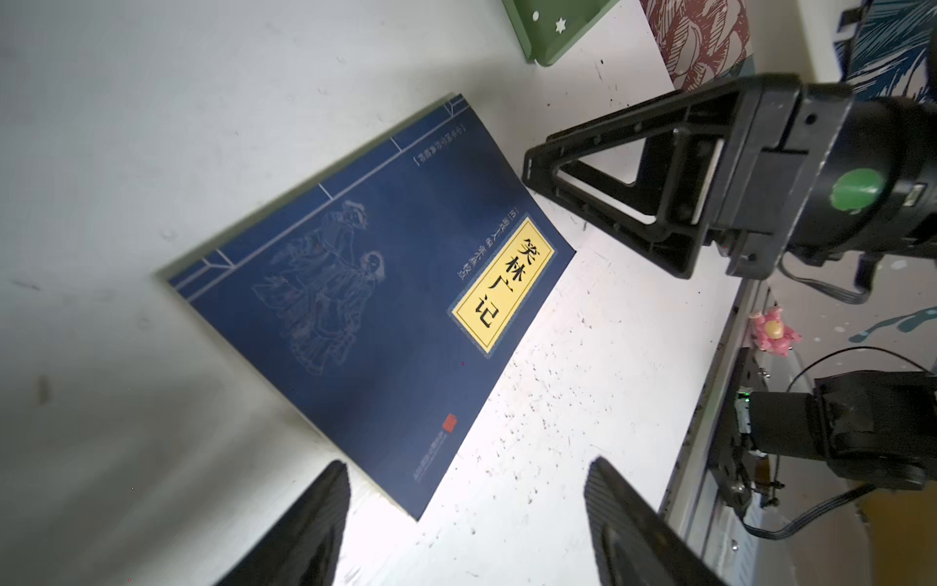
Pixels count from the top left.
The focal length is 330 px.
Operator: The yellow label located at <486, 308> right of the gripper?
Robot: Yes.
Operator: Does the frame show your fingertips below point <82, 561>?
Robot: No.
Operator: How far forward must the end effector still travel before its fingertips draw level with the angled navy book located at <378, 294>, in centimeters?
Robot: 7.5 cm.
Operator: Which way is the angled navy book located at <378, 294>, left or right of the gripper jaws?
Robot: Left.
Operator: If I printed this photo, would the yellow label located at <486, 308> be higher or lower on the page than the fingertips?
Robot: Higher.
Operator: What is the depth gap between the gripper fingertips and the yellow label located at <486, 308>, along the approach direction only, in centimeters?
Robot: 10.2 cm.
